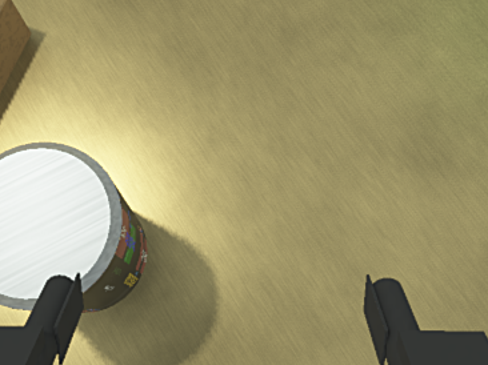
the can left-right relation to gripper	Left
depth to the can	23.1 centimetres
